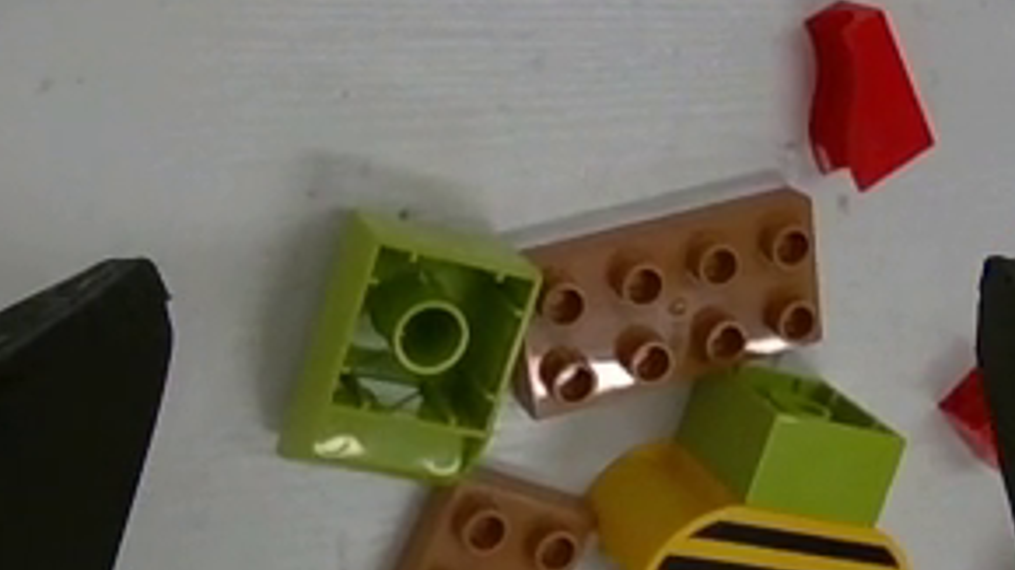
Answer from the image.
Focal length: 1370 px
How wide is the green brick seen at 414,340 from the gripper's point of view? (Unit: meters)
0.034

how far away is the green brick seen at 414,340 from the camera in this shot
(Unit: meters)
0.241

